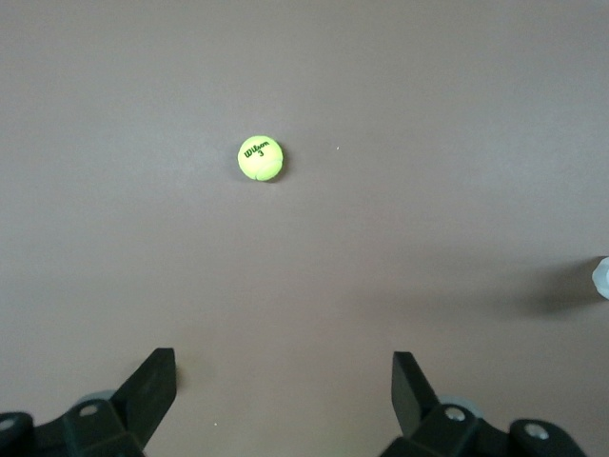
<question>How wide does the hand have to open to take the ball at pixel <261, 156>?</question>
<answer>6.8 centimeters</answer>
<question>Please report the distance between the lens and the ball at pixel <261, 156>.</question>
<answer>55.4 centimeters</answer>
